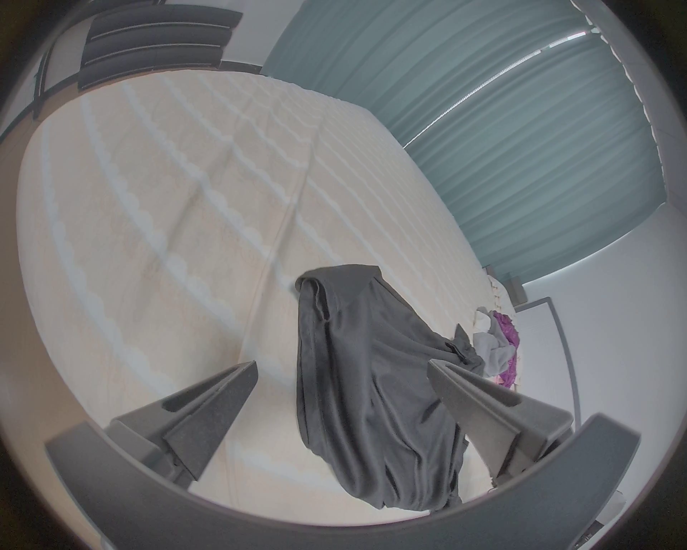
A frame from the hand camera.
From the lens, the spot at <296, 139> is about twenty-nine centimetres away.
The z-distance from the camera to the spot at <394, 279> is thirty-two centimetres.
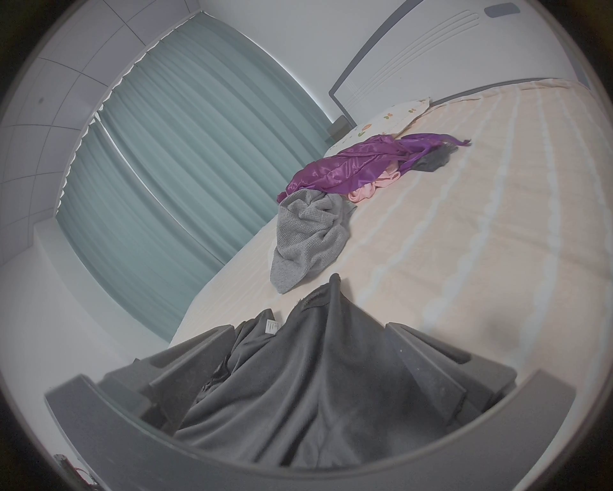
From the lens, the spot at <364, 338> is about thirteen centimetres away.
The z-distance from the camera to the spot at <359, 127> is ninety-two centimetres.
